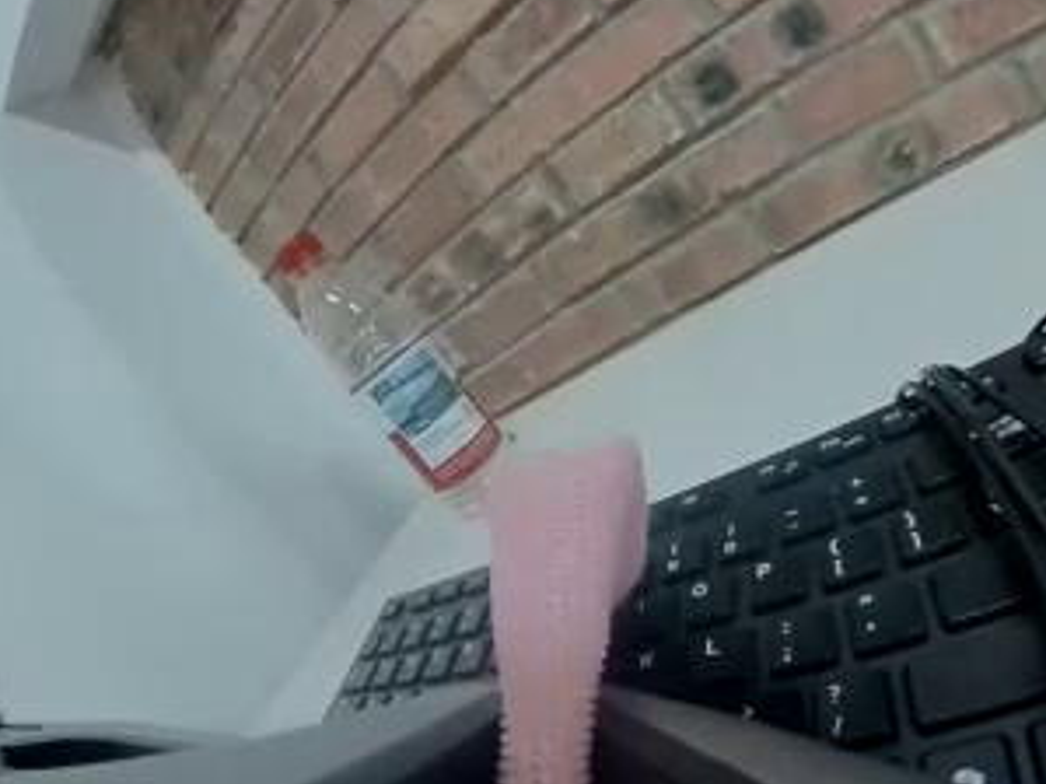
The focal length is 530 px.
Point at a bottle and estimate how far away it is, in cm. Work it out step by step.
Pixel: (362, 327)
Edge pixels: (352, 391), (427, 333)
Size in the image = √((427 − 352)² + (391 − 333)²) = 95 px
Real size ≈ 6.1 cm
Distance = focal length × real size / size in the image = 530 × 6.1 / 95 = 34.0 cm
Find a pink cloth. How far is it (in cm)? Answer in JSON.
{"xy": [564, 512], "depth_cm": 10.0}
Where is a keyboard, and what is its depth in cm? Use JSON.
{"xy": [844, 593], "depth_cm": 11.0}
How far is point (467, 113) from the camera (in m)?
0.420
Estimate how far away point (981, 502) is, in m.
0.100
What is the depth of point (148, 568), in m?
0.430
